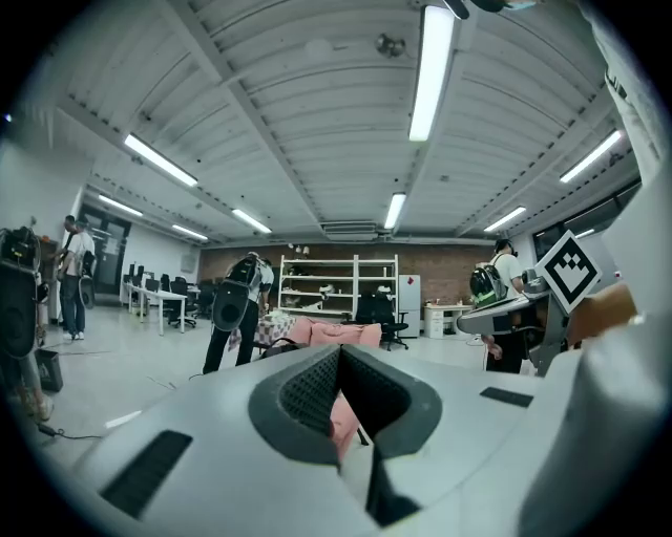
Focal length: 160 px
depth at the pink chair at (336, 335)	1.02 m
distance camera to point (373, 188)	2.66 m
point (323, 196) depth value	3.01 m
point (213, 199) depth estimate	2.76 m
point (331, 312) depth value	3.74 m
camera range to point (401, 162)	1.97 m
